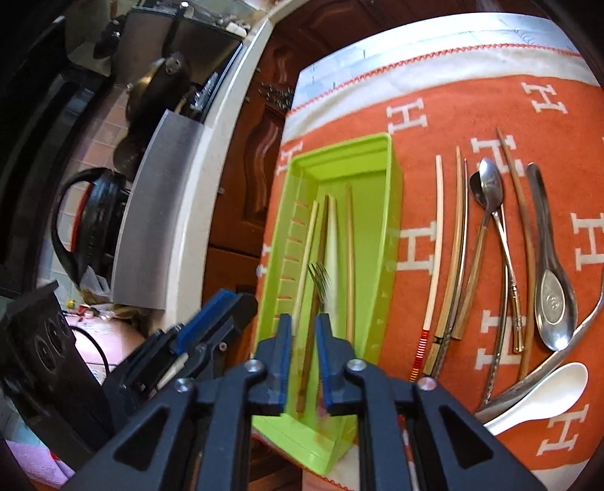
Q1. Say which is more distant from the camera: the orange cloth @ (453, 106) or point (141, 130). Tell me briefly.
A1. Point (141, 130) is more distant.

Q2. depth of point (174, 349) relative to point (227, 438), how much more
(Unit: millimetres) Tell me briefly.
A2. Just about 87mm.

Q3. camera to point (407, 119) distance pls
(Unit: millimetres) Tell me briefly.
A3. Approximately 194mm.

Q4. quick q: point (356, 257) farther from cam than point (479, 194)? True or false?
A4. true

